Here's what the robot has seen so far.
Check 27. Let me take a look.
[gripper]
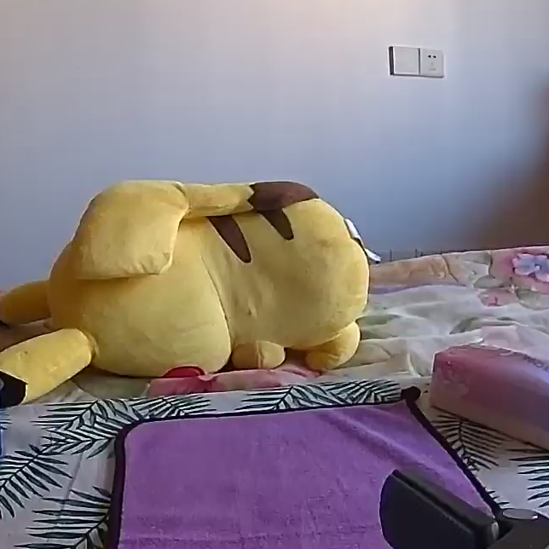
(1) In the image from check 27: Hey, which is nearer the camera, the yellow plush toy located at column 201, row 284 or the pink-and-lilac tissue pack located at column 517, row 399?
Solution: the pink-and-lilac tissue pack
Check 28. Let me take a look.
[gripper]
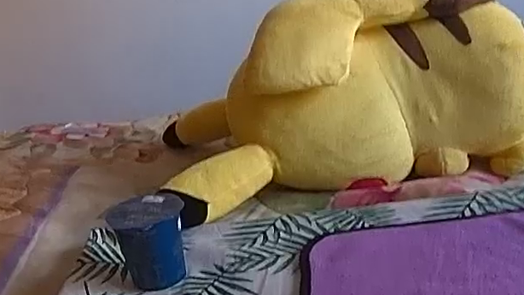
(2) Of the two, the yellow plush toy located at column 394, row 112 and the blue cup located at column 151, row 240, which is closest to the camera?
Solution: the blue cup
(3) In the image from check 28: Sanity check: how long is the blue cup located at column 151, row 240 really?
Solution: roughly 3.1 inches
